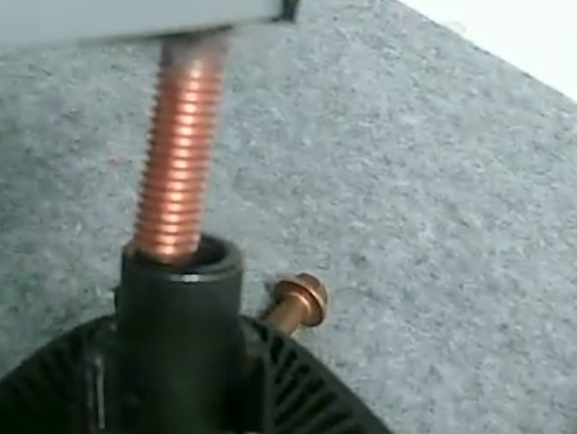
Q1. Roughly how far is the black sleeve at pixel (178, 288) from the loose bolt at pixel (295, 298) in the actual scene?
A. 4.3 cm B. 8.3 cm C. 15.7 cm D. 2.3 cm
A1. C. 15.7 cm

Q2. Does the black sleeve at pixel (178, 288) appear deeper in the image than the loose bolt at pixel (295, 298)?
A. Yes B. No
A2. B. No

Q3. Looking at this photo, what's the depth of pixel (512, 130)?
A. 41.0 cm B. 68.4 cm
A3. A. 41.0 cm

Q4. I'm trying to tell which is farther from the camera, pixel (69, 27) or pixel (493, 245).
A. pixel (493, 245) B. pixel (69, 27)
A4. A. pixel (493, 245)

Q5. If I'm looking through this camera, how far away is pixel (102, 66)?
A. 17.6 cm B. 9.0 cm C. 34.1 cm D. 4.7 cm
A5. C. 34.1 cm

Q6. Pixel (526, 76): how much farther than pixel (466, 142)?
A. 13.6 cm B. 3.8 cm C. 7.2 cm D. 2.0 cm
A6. C. 7.2 cm

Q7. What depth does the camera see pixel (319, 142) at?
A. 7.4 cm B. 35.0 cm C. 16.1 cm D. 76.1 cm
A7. B. 35.0 cm

